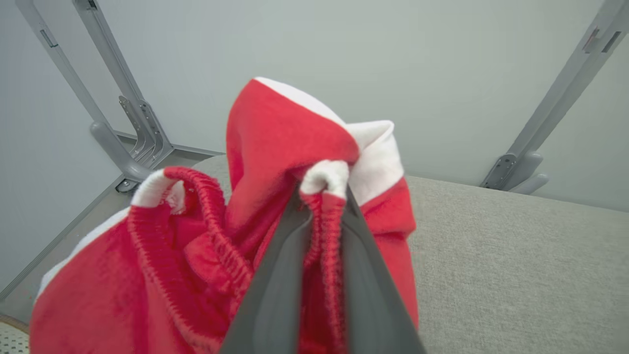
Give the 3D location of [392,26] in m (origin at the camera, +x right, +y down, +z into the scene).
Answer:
(0.142, -0.258, 0.427)

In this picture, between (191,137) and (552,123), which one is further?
(191,137)

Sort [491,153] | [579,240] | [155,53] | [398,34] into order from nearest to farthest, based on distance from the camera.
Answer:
[579,240] < [398,34] < [491,153] < [155,53]

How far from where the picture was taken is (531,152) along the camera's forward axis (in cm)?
51.7

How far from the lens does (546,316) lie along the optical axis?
7.54 inches

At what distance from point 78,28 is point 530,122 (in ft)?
3.38

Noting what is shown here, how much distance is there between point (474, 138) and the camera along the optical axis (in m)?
0.52

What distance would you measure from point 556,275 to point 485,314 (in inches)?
3.79

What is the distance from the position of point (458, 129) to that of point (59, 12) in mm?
911

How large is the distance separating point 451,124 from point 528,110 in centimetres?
13.8

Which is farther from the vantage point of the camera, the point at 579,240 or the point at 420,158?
the point at 420,158

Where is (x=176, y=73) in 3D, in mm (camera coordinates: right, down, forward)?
(-362, -253, 622)

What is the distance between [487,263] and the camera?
0.23 m

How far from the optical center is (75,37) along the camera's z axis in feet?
1.74

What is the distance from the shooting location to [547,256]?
0.24 m

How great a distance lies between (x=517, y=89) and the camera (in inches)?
17.23

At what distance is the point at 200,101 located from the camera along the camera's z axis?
2.182ft
